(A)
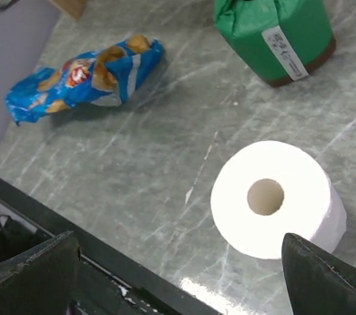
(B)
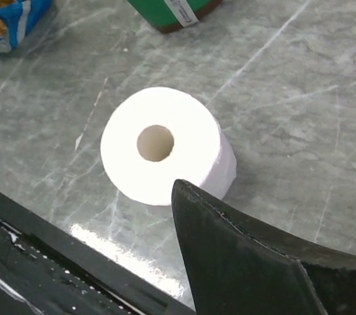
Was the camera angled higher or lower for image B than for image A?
Lower
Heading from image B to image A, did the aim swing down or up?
Up
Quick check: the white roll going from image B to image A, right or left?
Right
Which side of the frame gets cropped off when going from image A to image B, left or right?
Left
